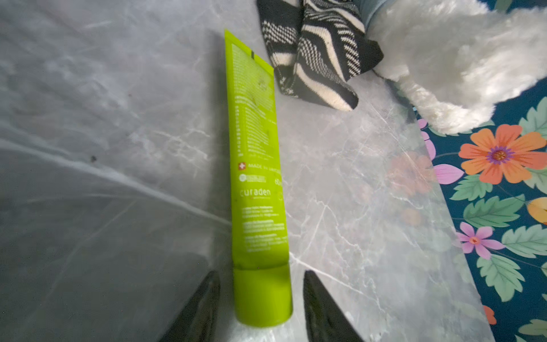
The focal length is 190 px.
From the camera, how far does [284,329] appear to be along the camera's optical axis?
113mm

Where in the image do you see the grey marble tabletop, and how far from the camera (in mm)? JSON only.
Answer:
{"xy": [118, 118], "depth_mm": 91}

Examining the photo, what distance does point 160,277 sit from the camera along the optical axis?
8.6cm

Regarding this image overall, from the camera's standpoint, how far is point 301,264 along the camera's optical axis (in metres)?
0.13

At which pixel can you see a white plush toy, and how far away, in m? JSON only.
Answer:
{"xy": [459, 59], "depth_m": 0.151}

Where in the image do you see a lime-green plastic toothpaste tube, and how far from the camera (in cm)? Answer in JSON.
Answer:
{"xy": [257, 177], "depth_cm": 9.8}

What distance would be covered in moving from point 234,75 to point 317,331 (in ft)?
0.42

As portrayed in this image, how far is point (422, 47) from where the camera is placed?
184 millimetres

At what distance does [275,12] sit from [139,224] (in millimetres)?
180

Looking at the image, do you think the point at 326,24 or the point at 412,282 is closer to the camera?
the point at 326,24

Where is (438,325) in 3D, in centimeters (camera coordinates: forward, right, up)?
(21.3, 19.4, -16.1)

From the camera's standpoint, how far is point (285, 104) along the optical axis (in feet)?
0.51

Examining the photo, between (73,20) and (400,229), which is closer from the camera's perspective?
(73,20)

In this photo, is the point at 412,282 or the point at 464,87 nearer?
the point at 464,87

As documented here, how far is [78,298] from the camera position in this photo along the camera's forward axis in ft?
0.23

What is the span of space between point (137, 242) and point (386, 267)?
20.9 centimetres

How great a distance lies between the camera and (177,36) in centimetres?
11.6

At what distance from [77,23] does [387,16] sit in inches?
10.66

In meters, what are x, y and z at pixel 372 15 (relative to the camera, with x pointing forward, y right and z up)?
(0.224, 0.126, 0.172)

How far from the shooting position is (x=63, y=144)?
7.9cm

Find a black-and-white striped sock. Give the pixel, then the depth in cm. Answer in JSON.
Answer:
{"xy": [320, 59], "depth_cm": 16.9}
